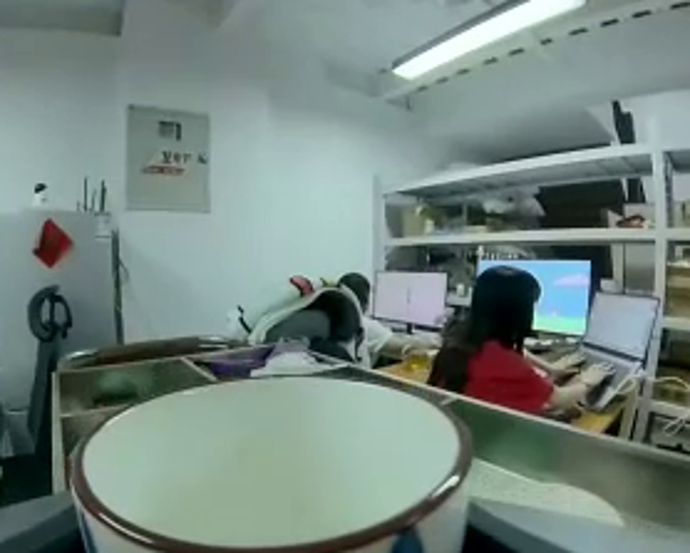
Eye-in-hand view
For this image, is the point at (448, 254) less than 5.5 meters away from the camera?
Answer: yes
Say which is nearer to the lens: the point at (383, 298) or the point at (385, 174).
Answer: the point at (383, 298)
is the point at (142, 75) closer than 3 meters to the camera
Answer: yes
